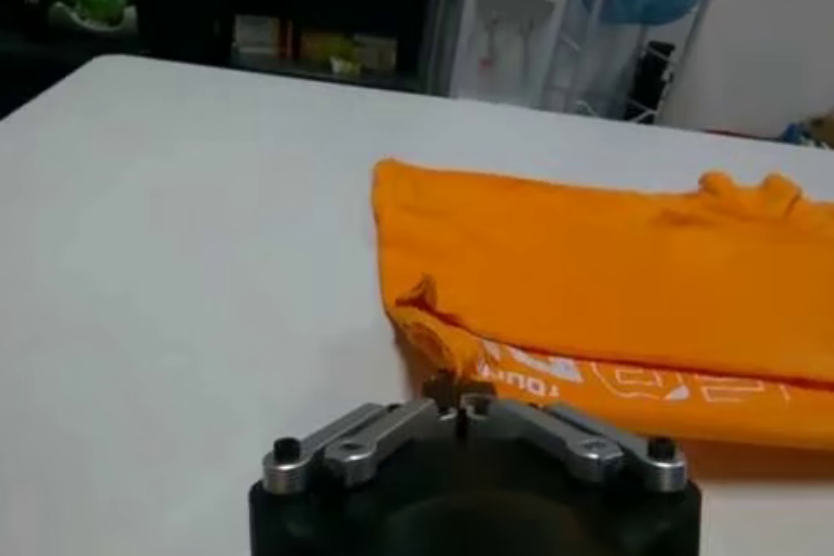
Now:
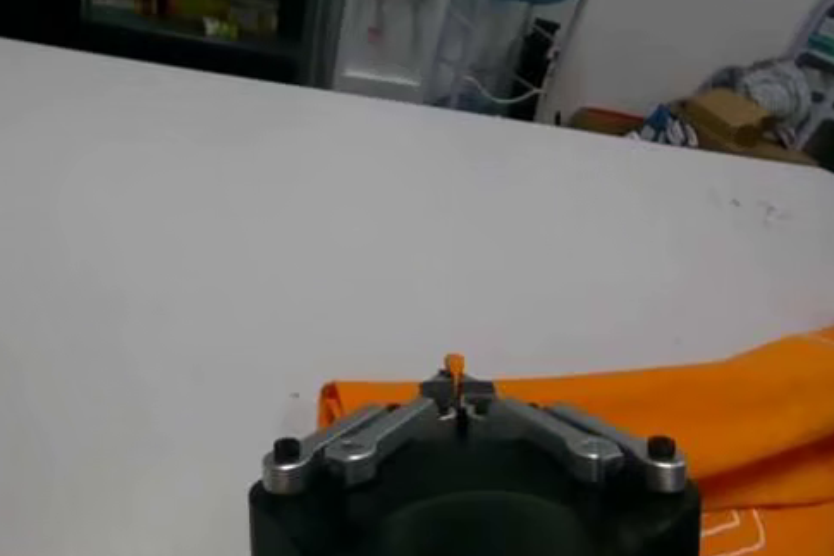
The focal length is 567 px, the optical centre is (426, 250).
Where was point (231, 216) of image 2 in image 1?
[358, 191]
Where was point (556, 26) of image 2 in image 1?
[671, 47]
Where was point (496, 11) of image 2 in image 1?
[607, 36]
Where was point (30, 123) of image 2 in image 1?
[201, 121]
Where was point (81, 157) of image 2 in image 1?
[239, 146]
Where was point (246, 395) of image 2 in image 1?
[371, 321]
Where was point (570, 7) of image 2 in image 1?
[685, 27]
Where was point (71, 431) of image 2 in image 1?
[235, 333]
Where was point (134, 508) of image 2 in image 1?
[283, 391]
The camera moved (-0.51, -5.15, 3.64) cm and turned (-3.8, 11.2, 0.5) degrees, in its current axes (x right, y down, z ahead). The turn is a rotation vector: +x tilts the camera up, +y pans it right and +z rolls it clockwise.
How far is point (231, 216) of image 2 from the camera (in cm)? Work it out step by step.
Same point in image 1: (358, 191)
Lens distortion: small
Corrected for the turn = (358, 191) rotated by (3.8, -11.2, -0.5) degrees = (239, 150)
Disparity in y = 150 - 216 = -66 px
Pixels from centre = 150 - 250 = -100 px
Depth = (focal length * move down - pixels from centre * move ahead) / disparity = (567 * (-5.15) - (-100) * 3.64) / (-66) = (-2920.05 - (-364)) / (-66) = -2556.05 / (-66) = 38.7 cm
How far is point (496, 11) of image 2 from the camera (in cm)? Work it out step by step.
Same point in image 1: (607, 36)
Lens distortion: small
Corrected for the turn = (607, 36) rotated by (3.8, -11.2, -0.5) degrees = (492, 1)
Disparity in y = 1 - 11 = -10 px
Pixels from centre = 1 - 250 = -249 px
Depth = (focal length * move down - pixels from centre * move ahead) / disparity = (567 * (-5.15) - (-249) * 3.64) / (-10) = (-2920.05 - (-906.36)) / (-10) = -2013.69 / (-10) = 201.4 cm
